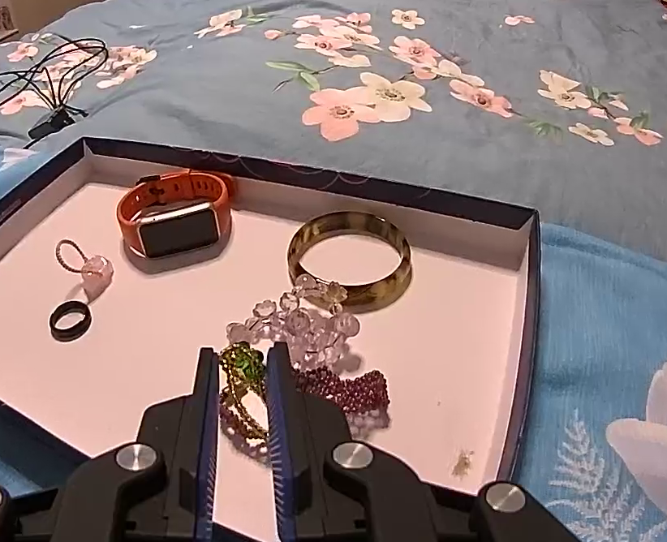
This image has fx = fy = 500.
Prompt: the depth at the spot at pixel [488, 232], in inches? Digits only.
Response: 9.8

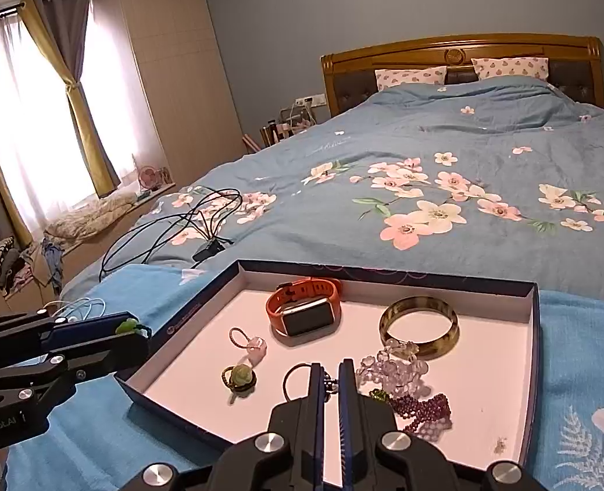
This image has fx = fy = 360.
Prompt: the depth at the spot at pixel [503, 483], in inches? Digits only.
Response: 2.1

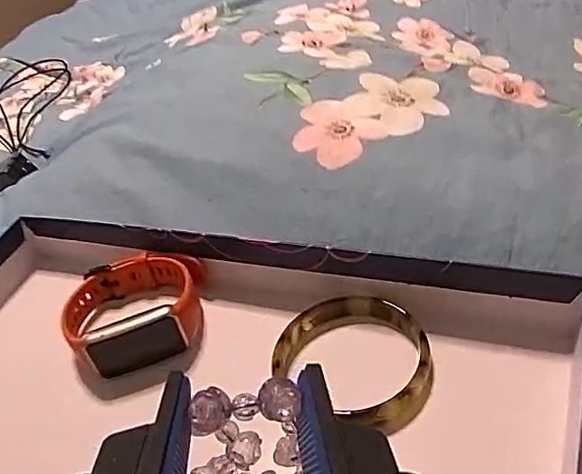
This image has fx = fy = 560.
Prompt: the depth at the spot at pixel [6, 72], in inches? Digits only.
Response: 39.0

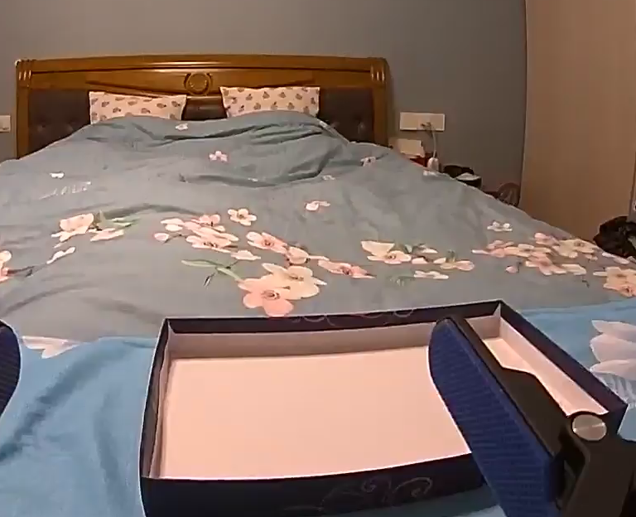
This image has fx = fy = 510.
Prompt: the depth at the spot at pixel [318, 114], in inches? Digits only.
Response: 88.4

